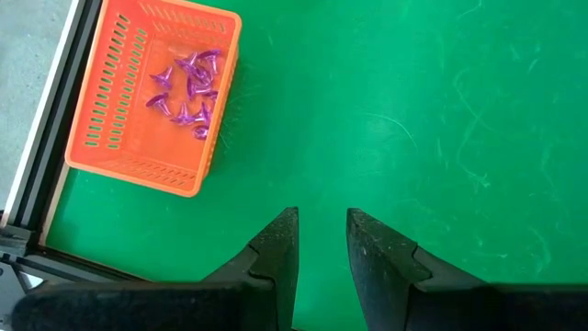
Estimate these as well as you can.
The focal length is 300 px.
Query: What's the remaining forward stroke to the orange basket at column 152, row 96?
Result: roughly 19.9 centimeters
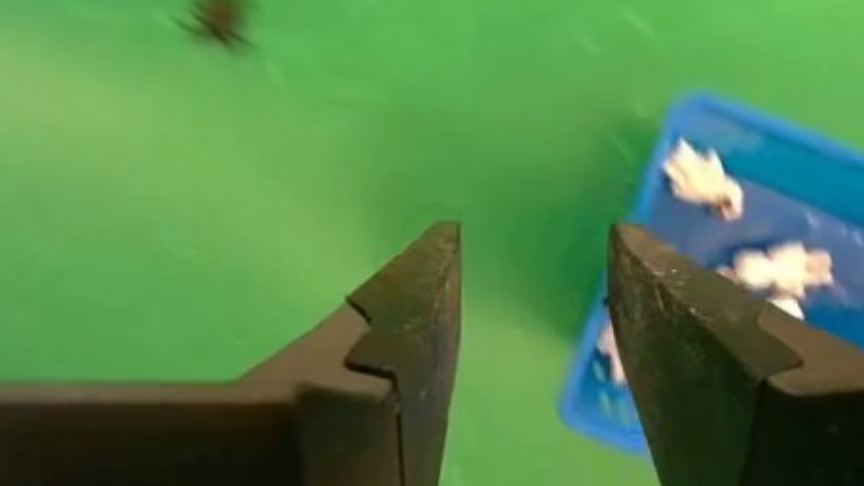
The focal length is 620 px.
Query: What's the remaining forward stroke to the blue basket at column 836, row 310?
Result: roughly 11.0 centimeters
